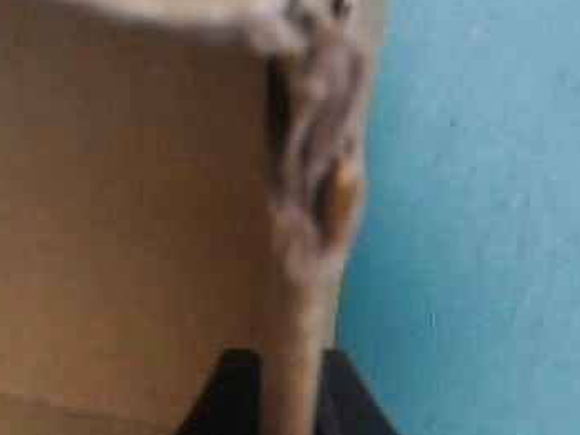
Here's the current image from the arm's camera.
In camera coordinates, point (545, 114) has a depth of 24.1 cm.
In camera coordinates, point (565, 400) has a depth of 24.2 cm.
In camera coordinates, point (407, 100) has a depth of 24.4 cm.
